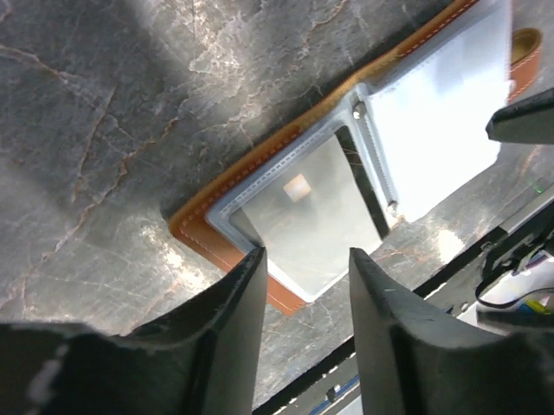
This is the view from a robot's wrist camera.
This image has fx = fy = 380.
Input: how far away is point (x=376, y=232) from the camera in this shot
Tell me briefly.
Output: Roughly 18.7 cm from the viewpoint.
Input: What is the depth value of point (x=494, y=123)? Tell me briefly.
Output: 12.3 cm, roughly.
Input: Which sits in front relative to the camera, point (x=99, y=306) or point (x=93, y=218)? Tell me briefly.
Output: Closer: point (x=93, y=218)
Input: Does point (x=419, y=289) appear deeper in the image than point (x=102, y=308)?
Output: yep
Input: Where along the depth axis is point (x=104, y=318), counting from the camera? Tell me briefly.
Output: Roughly 14.8 cm.
